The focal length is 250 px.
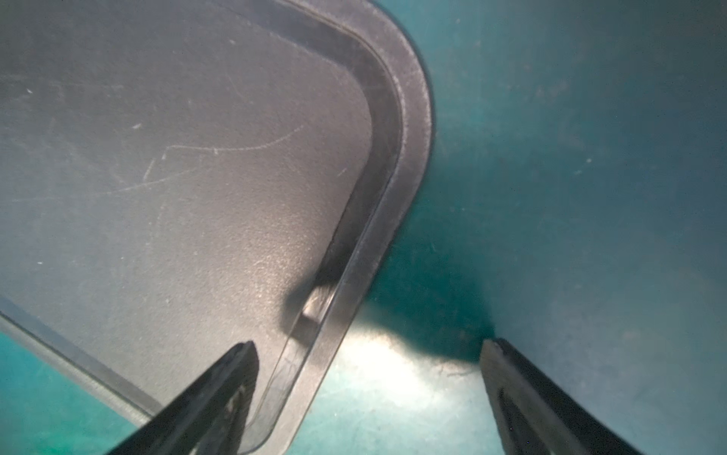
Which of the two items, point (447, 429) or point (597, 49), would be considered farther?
point (447, 429)

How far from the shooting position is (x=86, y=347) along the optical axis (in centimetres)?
12.9

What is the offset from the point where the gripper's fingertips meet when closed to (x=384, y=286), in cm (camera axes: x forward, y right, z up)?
(0.4, 0.4, 2.7)

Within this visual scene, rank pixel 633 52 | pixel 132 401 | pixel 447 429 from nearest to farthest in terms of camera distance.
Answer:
pixel 633 52 < pixel 447 429 < pixel 132 401

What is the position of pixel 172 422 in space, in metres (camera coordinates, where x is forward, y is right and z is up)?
(0.063, -0.047, -0.047)

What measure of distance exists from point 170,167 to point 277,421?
114mm

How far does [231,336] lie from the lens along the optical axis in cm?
11.3

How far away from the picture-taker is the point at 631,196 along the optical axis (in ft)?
0.264

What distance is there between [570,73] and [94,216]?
193mm

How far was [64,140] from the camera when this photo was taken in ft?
0.365

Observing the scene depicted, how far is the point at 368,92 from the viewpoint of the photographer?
88mm

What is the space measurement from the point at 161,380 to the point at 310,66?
0.150 metres

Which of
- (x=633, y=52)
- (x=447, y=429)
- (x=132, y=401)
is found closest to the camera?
(x=633, y=52)

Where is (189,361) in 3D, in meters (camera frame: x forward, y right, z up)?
(0.119, -0.081, -0.062)

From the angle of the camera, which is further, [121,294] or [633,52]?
[121,294]

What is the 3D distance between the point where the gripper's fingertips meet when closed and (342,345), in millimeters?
17

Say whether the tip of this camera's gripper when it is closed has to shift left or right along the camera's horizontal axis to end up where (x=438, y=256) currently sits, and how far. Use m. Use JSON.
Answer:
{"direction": "right", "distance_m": 0.023}

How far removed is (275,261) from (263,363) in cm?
4.5

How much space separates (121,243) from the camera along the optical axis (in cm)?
11.5

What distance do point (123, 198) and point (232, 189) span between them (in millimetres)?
53

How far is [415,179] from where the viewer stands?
9.0 cm

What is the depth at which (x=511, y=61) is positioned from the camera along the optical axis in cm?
8.0

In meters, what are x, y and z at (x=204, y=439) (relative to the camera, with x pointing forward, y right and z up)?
(0.083, -0.052, -0.067)

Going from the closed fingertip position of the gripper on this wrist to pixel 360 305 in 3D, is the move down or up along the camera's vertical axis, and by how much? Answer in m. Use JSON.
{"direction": "up", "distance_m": 0.020}

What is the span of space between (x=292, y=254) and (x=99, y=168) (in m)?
0.093

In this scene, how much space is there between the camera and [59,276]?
0.124 metres
